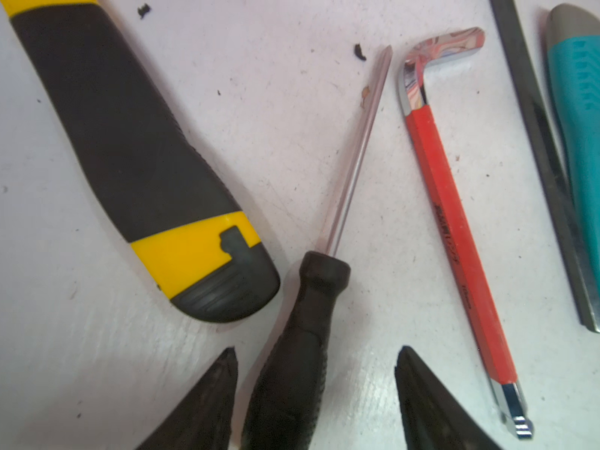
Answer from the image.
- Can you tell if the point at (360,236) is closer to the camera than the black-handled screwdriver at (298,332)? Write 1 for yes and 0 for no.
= 0
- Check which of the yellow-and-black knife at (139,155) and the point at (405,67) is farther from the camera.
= point at (405,67)
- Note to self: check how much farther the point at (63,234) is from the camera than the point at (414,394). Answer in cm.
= 3.3
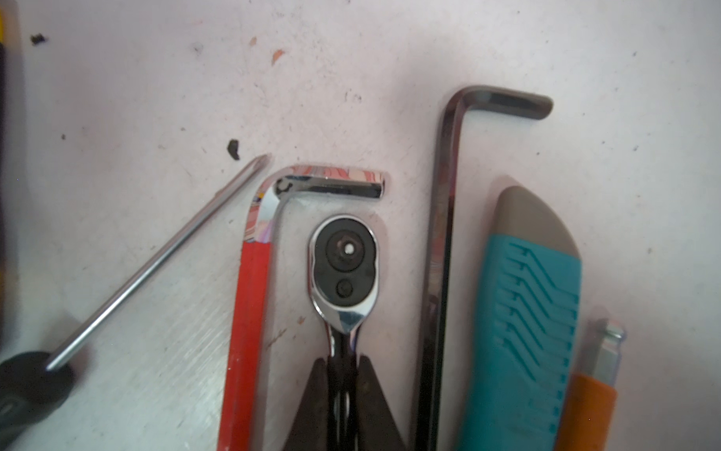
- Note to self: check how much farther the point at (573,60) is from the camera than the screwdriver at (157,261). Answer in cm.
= 3.3
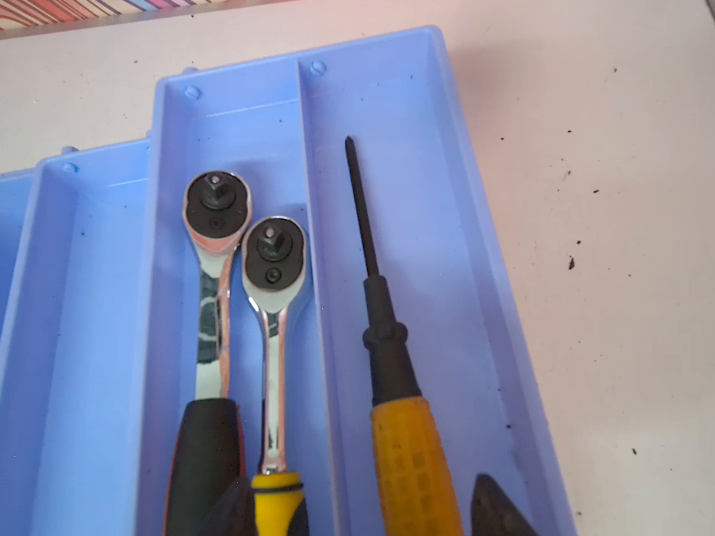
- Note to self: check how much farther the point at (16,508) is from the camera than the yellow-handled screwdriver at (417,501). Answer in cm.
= 5.9
